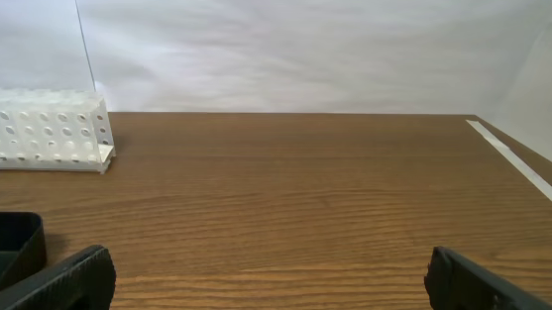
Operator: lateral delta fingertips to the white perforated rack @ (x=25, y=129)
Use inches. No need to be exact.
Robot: left by 13 in
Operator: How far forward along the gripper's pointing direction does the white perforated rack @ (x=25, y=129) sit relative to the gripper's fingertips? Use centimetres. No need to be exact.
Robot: 28 cm
